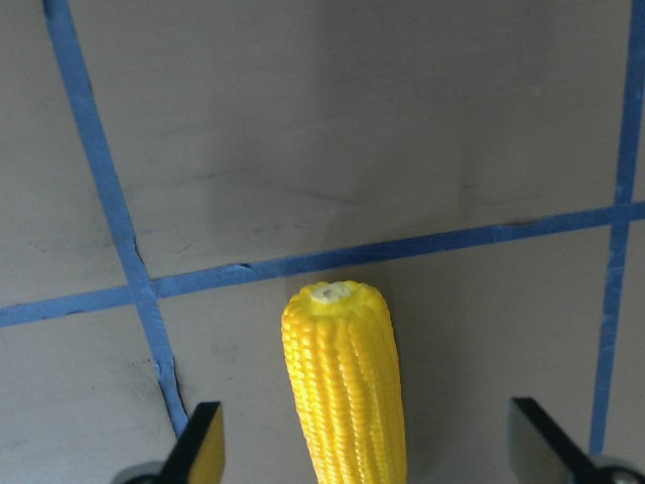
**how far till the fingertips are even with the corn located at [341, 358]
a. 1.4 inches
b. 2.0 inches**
a

